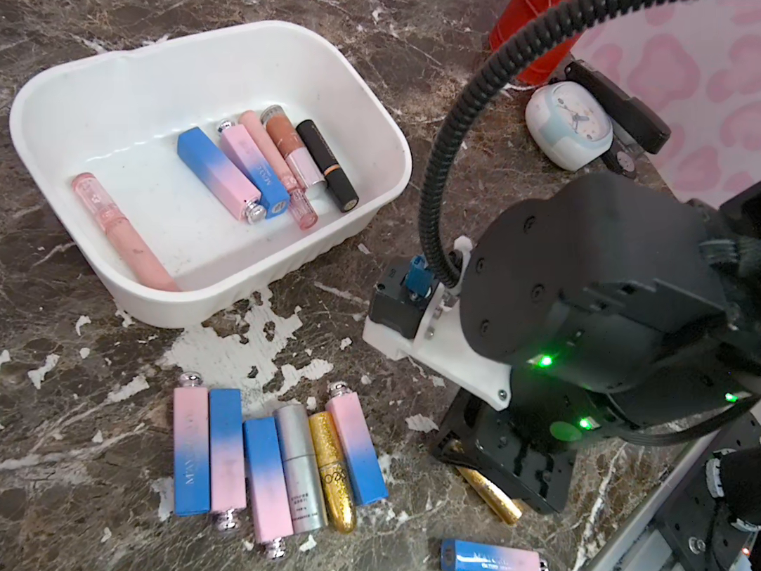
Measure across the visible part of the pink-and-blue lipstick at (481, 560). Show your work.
True span ≈ 7.4 cm
Edge pixels: (440, 554), (541, 569)
Span in the image = sqrt((541 - 440)^2 + (569 - 554)^2) = 102 px
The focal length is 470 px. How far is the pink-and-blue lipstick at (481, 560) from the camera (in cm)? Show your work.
Depth = focal length * true span / span in the image = 470 * 7.4 / 102 = 34.1 cm
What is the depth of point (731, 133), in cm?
60.5
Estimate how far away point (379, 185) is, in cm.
39.7
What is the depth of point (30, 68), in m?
0.351
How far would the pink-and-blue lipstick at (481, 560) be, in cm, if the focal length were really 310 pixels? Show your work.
Depth = focal length * true span / span in the image = 310 * 7.4 / 102 = 22.5 cm
